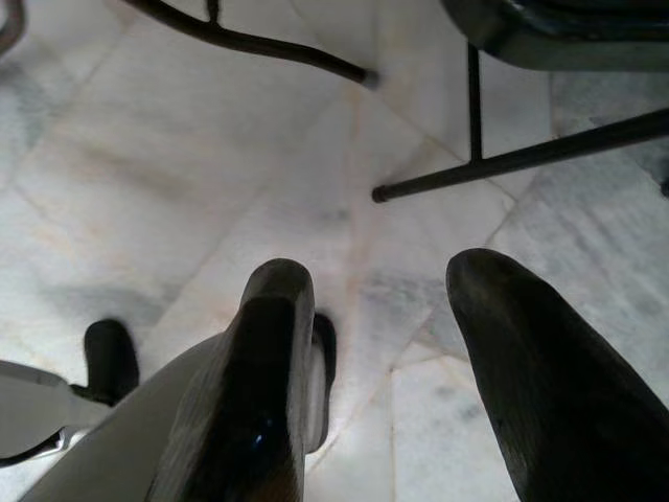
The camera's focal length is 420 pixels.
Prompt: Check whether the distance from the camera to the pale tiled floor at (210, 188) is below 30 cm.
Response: No

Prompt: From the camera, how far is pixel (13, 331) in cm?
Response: 63.2

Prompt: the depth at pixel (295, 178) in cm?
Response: 63.5

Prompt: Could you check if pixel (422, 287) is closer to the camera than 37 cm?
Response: No

